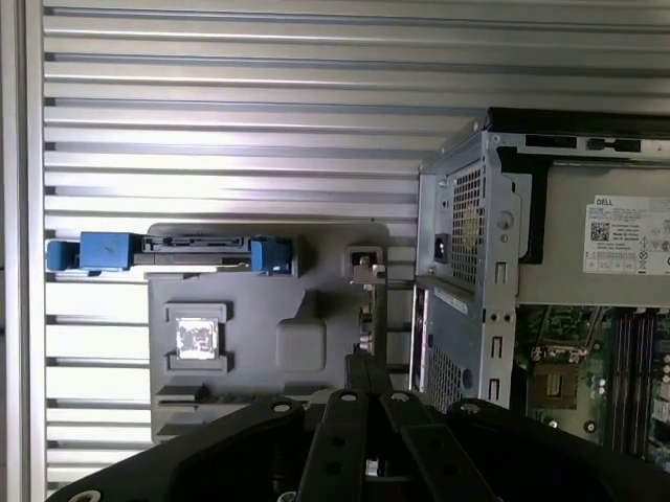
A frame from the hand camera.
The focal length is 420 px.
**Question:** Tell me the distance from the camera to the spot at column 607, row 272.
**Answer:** 22.5 centimetres

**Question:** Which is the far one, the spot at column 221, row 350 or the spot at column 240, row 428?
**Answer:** The spot at column 221, row 350

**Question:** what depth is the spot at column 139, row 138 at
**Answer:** 37.2 centimetres

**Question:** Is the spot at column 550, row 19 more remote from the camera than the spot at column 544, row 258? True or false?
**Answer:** True

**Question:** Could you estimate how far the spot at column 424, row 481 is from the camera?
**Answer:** 7.6 centimetres

